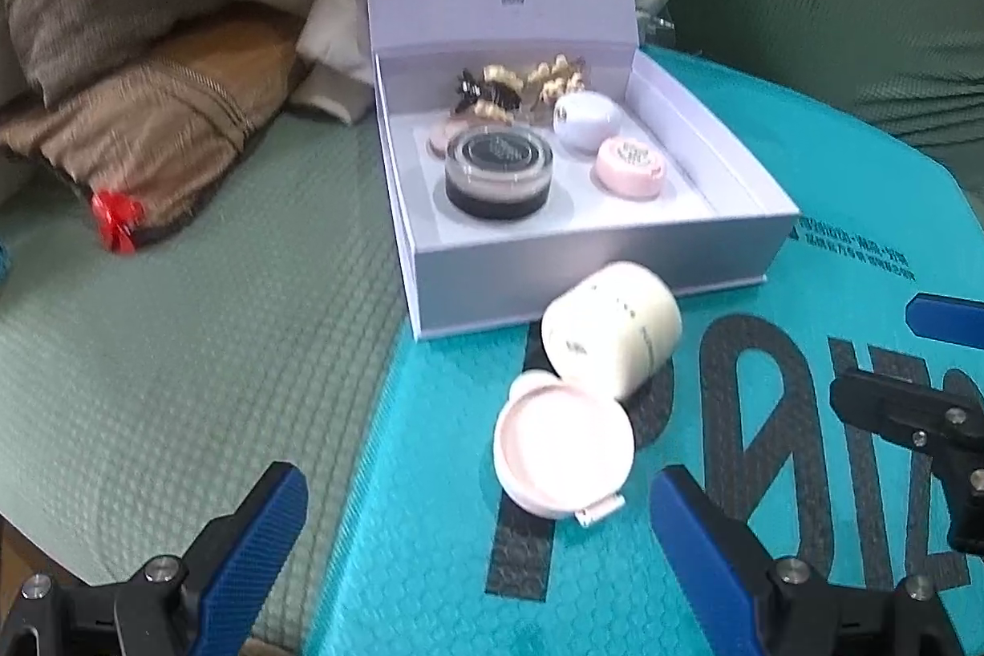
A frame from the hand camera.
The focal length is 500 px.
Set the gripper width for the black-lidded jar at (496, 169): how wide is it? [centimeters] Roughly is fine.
6 cm.
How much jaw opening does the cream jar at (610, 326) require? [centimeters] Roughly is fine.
6 cm.
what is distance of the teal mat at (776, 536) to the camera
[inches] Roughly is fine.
7 in.
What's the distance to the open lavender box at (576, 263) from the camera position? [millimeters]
221 mm.
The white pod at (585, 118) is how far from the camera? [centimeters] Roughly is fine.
31 cm.
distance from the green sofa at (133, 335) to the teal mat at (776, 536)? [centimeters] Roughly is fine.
35 cm.
